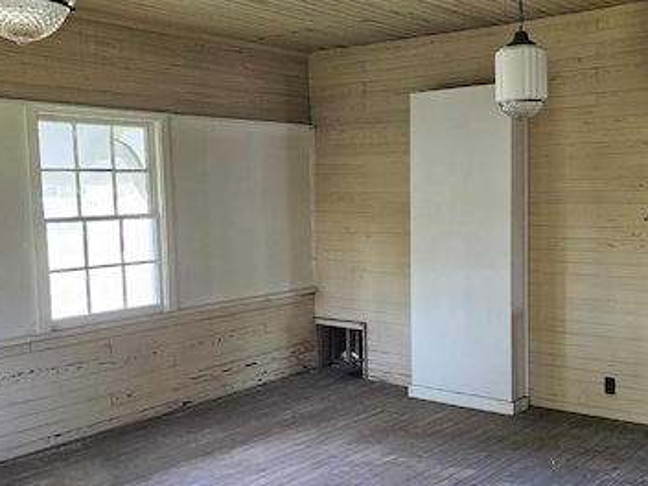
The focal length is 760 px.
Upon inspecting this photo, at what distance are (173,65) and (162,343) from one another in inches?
80.0

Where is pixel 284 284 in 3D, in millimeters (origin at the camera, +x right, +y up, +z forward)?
(-332, -353, 6459)

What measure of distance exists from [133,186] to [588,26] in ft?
10.9

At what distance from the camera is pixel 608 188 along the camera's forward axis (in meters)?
5.09

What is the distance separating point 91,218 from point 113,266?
37cm

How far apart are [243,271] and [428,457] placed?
228 cm

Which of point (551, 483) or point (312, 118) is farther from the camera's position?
point (312, 118)

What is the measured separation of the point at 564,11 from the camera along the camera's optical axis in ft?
16.7

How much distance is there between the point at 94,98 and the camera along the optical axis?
16.8 feet

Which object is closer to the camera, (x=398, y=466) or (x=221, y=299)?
(x=398, y=466)

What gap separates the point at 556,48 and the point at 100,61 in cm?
313

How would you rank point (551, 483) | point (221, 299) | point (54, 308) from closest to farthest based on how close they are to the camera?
point (551, 483) → point (54, 308) → point (221, 299)

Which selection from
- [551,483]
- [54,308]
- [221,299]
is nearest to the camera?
[551,483]

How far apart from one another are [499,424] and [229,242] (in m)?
2.47

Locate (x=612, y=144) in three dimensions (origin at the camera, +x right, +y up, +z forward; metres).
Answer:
(1.95, 0.67, 5.05)

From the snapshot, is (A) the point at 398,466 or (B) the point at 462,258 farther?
(B) the point at 462,258

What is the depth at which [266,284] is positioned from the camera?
6.30 metres

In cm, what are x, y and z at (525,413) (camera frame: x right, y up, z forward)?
(144, -122, 535)

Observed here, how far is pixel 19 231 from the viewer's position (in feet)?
15.4

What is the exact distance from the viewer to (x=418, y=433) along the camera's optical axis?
5.00 meters

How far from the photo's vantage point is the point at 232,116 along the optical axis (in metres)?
6.03

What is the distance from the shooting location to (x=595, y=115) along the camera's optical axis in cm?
510

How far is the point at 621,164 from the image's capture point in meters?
5.02
